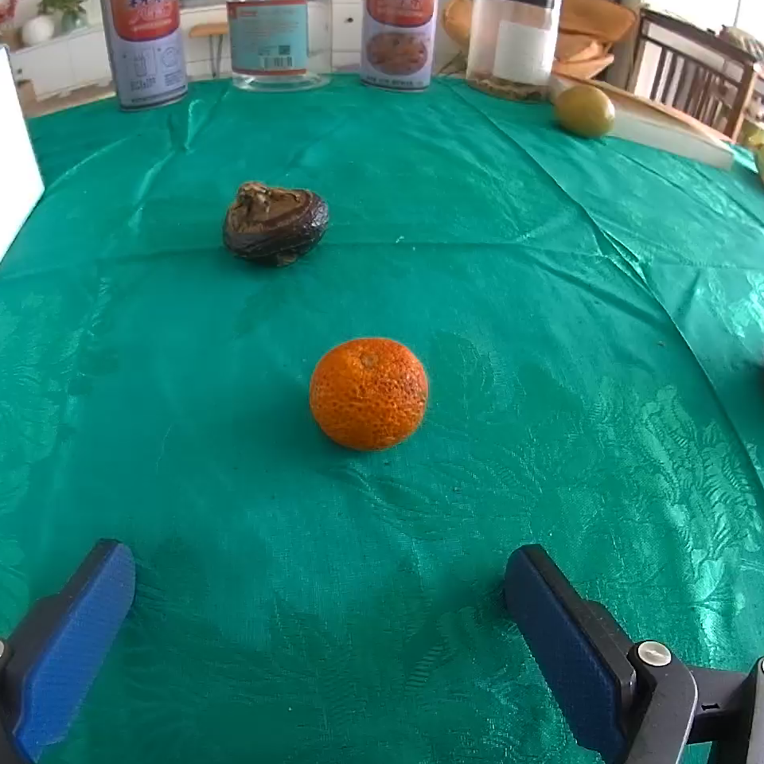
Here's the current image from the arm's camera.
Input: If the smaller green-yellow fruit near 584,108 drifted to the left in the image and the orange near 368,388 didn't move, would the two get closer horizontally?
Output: yes
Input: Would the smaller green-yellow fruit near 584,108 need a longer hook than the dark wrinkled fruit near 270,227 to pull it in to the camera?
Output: yes
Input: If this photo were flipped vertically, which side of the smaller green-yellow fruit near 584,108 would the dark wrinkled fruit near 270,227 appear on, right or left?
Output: left
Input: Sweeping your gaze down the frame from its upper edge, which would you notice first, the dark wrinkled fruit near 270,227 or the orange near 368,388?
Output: the dark wrinkled fruit
